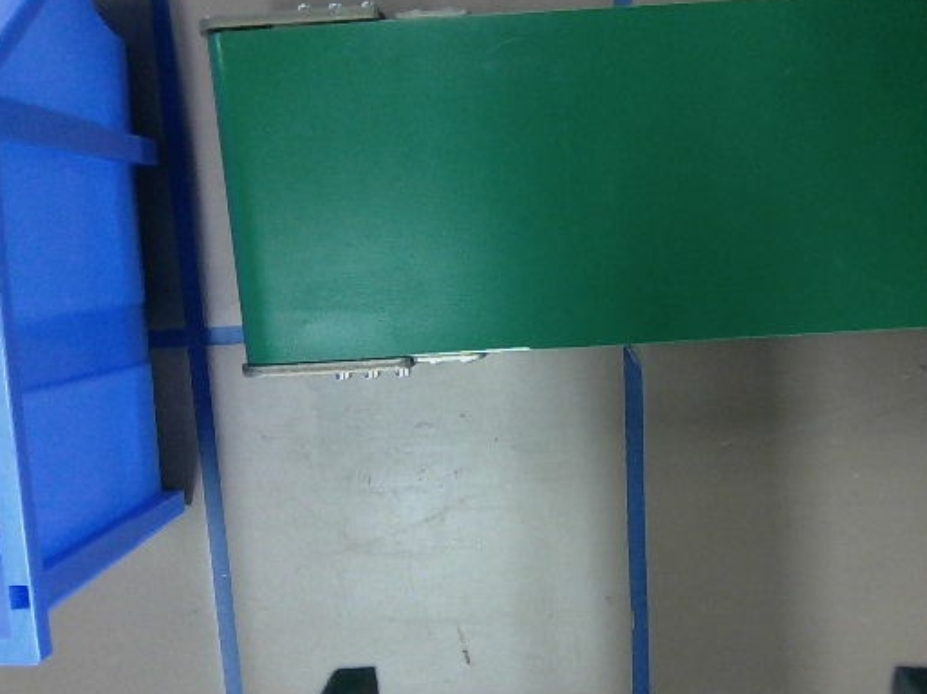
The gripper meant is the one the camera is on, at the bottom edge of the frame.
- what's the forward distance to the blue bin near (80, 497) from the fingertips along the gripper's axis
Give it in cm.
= 22.6
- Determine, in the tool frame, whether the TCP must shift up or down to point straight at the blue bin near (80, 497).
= down
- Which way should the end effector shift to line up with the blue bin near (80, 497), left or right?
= left
